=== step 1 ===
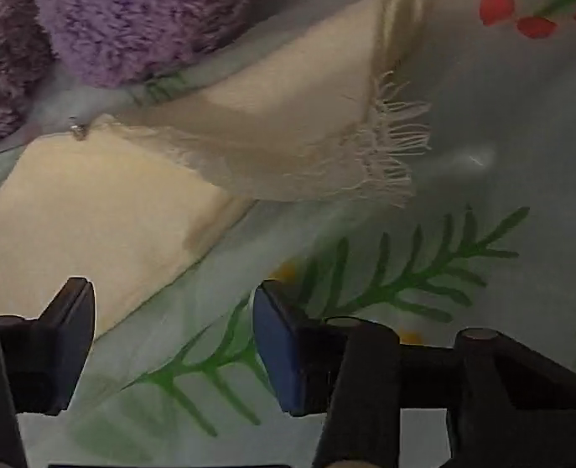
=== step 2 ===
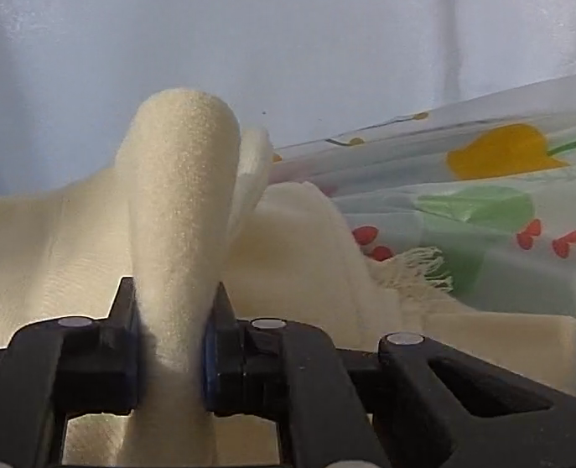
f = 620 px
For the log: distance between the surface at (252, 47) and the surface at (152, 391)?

approximately 11.2 inches

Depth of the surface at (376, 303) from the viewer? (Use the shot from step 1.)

approximately 6.5 inches

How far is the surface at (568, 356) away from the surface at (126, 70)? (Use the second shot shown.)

approximately 11.2 inches

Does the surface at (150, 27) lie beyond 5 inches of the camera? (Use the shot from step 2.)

yes

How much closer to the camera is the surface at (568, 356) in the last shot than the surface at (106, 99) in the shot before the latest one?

1.6 inches

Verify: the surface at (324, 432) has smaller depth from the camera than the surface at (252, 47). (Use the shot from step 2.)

yes

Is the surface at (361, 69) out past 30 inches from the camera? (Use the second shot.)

no

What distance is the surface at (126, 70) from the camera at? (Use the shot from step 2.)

approximately 13.9 inches

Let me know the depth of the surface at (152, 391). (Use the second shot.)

approximately 4.2 inches

